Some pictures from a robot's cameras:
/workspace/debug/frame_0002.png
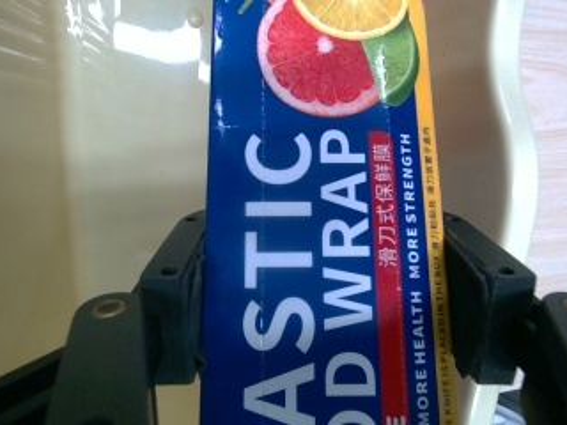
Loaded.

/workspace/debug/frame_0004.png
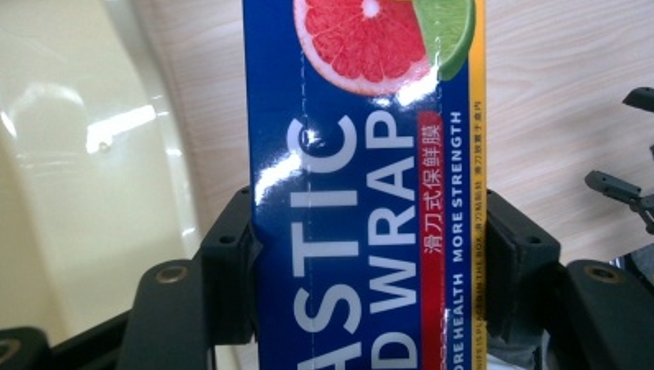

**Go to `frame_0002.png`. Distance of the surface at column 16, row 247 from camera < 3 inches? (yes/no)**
No

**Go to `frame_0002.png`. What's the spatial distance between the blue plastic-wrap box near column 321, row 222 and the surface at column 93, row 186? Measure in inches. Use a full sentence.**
Between the blue plastic-wrap box near column 321, row 222 and the surface at column 93, row 186, the distance is 7.0 inches.

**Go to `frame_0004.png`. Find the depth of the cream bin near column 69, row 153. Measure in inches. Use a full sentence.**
The scene depth at the cream bin near column 69, row 153 is 11.8 inches.

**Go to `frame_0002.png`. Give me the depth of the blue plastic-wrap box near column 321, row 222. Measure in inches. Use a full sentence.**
The camera sees the blue plastic-wrap box near column 321, row 222 at a depth of 3.2 inches.

